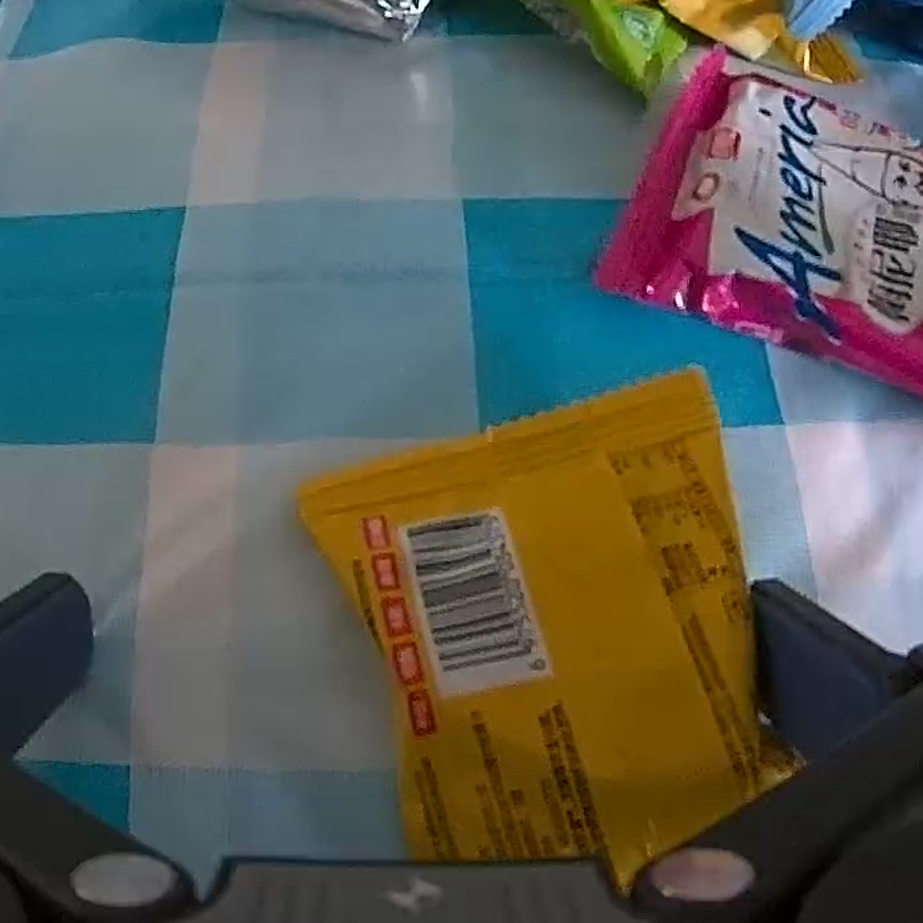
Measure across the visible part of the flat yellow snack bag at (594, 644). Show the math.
Real size ~ 5.0 cm
Edge pixels: (394, 702), (751, 600)
Size in the image = sqrt((751 - 394)**2 + (702 - 600)**2) = 371 px
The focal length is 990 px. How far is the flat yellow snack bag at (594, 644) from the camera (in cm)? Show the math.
Distance = focal length * real size / size in the image = 990 * 5.0 / 371 = 13.3 cm
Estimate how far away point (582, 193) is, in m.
0.198
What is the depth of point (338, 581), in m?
0.152
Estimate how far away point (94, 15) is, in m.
0.237
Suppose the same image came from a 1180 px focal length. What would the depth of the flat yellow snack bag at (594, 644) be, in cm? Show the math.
Distance = focal length * real size / size in the image = 1180 * 5.0 / 371 = 15.9 cm
